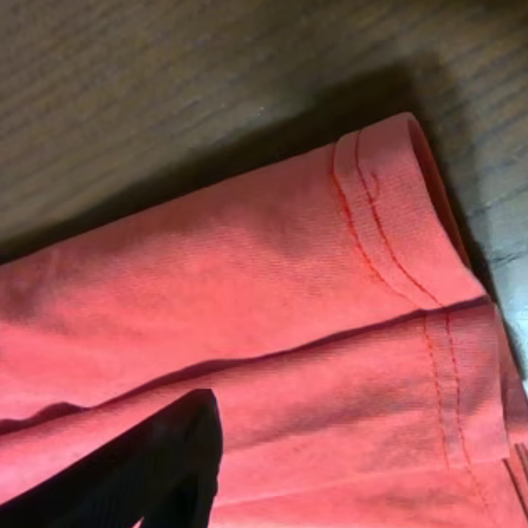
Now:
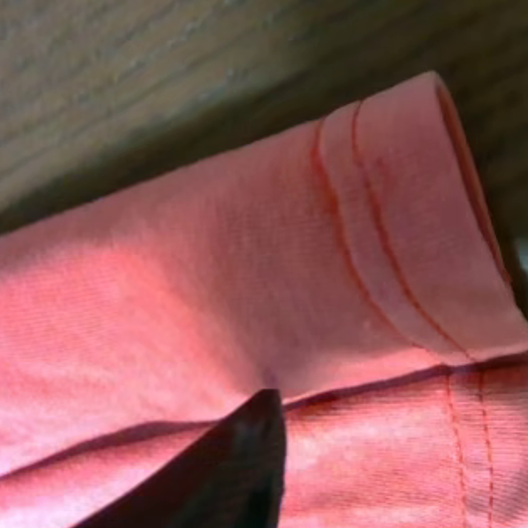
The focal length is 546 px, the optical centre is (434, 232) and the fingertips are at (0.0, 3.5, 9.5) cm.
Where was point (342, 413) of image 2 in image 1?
[351, 346]
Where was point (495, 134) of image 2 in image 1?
[452, 148]
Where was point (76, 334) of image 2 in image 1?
[165, 297]
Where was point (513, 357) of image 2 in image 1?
[469, 302]
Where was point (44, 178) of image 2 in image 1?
[121, 185]
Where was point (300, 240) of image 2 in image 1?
[324, 229]
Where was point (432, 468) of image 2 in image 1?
[416, 383]
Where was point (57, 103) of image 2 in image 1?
[132, 131]
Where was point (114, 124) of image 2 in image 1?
[175, 145]
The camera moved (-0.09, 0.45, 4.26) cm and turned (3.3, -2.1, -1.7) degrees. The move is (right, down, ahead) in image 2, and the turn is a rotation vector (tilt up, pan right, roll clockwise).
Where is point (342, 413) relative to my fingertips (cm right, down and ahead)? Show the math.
Match in image 1: (351, 346)
Lens distortion: small
Without the rotation = (351, 346) rotated by (-3.3, 2.1, 1.7) degrees = (367, 376)
Shift in y = 376 - 413 = -37 px
Pixels from centre = 376 - 232 = 144 px
Depth = (focal length × move down - pixels from centre × move ahead) / shift = (546 × 0.45 - 144 × 4.26) / (-37) = (245.7 - 613.44) / (-37) = -367.74 / (-37) = 9.9 cm
Right of the camera = (x - centre x) × depth / focal length = (342 - 434) × 9.9 / 546 = -1.7 cm
Down from the camera = (y - centre y) × depth / focal length = (413 - 232) × 9.9 / 546 = 3.3 cm
From the fingertips = (right, down, depth) - fingertips = (-1.7, 3.3, 9.9) - (0.0, 3.5, 9.5) = (-1.7, -0.2, 0.4) cm
Would closing now pinch that exact spot? yes
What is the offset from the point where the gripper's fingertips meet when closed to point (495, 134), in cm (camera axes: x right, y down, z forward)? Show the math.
Match in image 1: (452, 148)
Lens distortion: small
Without the rotation = (452, 148) rotated by (-3.3, 2.1, 1.7) degrees = (474, 181)
Shift in y = 181 - 134 = 47 px
Pixels from centre = 181 - 232 = -51 px
Depth = (focal length × move down - pixels from centre × move ahead) / shift = (546 × 0.45 - (-51) × 4.26) / 47 = (245.7 - (-217.26)) / 47 = 462.96 / 47 = 9.9 cm
Right of the camera = (x - centre x) × depth / focal length = (495 - 434) × 9.9 / 546 = 1.1 cm
Down from the camera = (y - centre y) × depth / focal length = (134 - 232) × 9.9 / 546 = -1.8 cm
From the fingertips = (right, down, depth) - fingertips = (1.1, -1.8, 9.9) - (0.0, 3.5, 9.5) = (1.1, -5.3, 0.4) cm
Would closing now pinch that exact spot? no
